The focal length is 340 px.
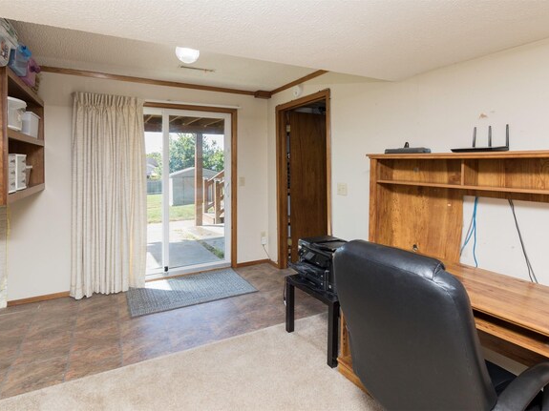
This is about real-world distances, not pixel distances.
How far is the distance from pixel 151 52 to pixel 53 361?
2468 mm

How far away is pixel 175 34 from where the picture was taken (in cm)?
171

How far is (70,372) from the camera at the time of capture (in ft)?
7.12

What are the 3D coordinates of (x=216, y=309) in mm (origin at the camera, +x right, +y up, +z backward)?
(-540, -965, -3141)

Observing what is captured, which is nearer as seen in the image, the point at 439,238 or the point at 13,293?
the point at 439,238

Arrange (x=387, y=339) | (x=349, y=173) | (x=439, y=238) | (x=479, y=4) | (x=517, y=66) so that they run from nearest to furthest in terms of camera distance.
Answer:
(x=387, y=339)
(x=479, y=4)
(x=517, y=66)
(x=439, y=238)
(x=349, y=173)

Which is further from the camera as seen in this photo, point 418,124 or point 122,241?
point 122,241

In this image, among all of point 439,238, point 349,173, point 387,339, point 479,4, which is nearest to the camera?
point 387,339

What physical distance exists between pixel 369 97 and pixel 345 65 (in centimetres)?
76

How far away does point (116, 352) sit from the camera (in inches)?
94.9

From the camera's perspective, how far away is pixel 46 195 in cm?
332

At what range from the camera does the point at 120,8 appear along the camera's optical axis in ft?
4.62

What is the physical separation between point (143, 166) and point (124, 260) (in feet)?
3.34

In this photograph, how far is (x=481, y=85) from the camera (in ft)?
6.85

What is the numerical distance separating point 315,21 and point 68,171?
294cm

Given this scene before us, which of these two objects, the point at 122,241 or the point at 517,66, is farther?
the point at 122,241

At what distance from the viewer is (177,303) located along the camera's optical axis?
3.27 m

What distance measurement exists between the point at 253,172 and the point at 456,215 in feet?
8.85

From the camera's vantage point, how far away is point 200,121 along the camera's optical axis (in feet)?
13.5

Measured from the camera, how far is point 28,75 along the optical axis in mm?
2608

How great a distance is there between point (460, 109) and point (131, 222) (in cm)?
317

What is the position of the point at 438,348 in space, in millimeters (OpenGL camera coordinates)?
(504, -439, -1036)

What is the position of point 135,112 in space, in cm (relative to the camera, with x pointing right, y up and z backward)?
(-145, 97, -353)
